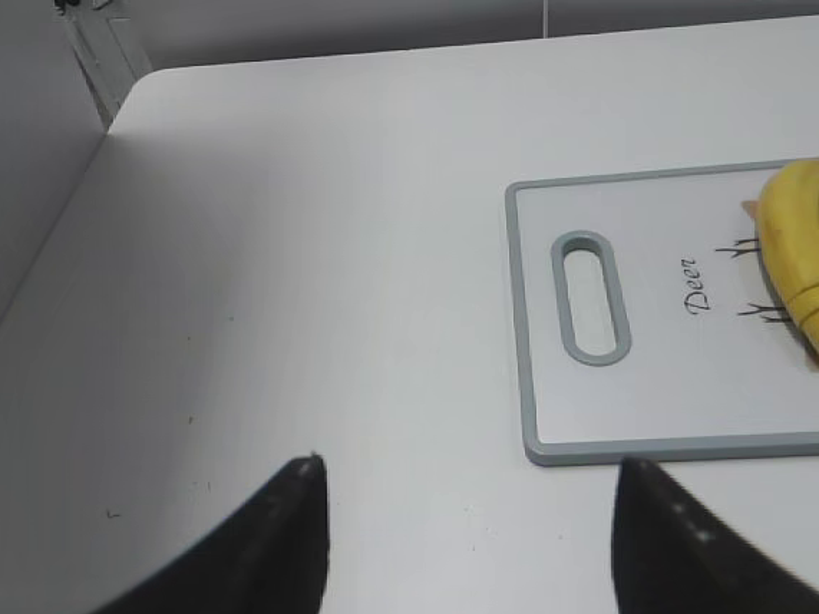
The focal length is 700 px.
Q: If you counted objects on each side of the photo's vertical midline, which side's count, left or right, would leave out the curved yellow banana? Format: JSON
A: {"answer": "left"}
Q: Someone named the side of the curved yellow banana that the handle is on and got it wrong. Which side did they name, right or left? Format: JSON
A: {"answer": "right"}
